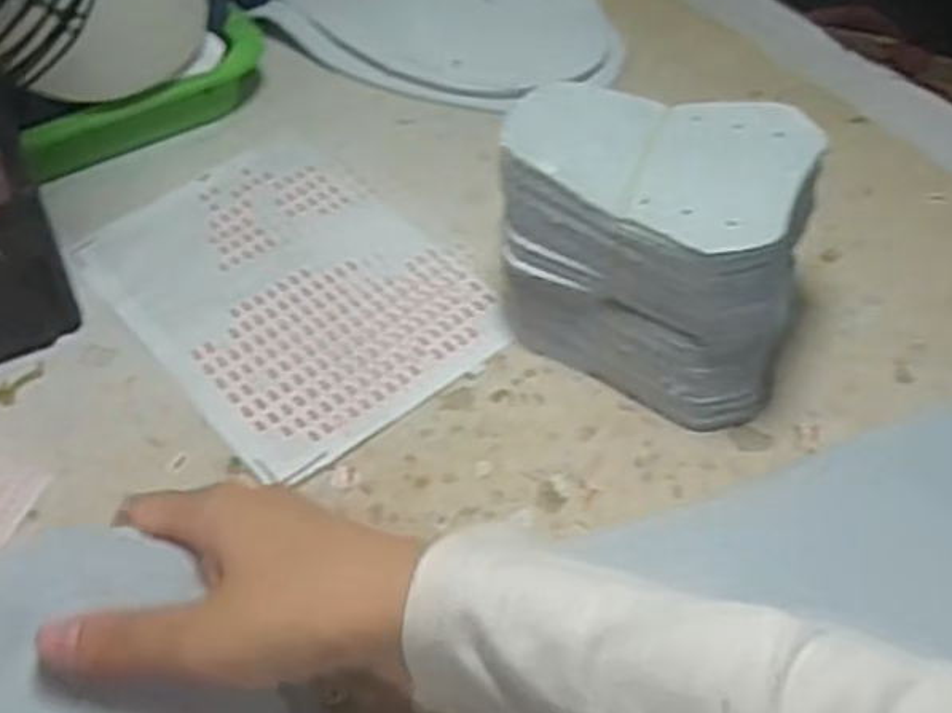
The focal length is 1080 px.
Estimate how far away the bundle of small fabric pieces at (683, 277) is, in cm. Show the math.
Edges: (693, 103), (693, 430)
Actual span ~ 13.8 cm
Span in pixels = 430 - 103 = 327 px
Distance = focal length * actual span / span in pixels = 1080 * 13.8 / 327 = 45.6 cm
